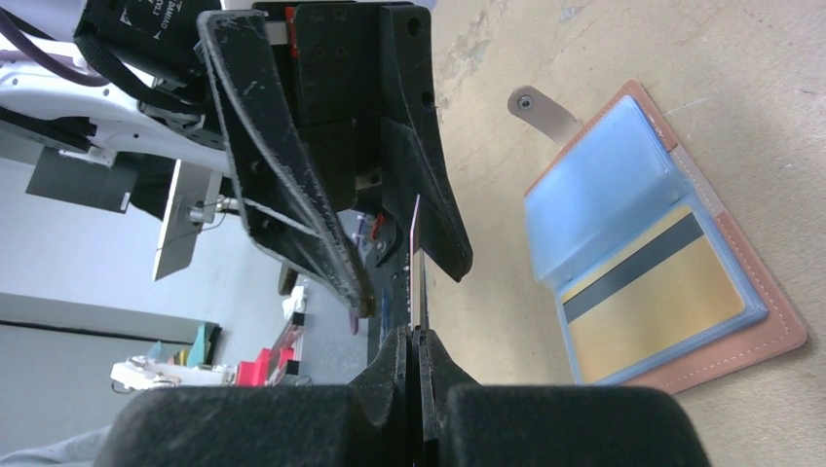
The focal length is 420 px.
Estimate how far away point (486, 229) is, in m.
0.352
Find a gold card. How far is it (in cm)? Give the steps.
Pixel: (657, 294)
Edge pixels: (618, 252), (667, 348)
Size in the image = √((667 − 618)² + (348 − 252)²) = 108 px
Physical size ≈ 5.3 cm
Distance = focal length × physical size / size in the image = 420 × 5.3 / 108 = 20.6 cm
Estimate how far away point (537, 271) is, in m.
0.258
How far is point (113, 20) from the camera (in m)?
0.197
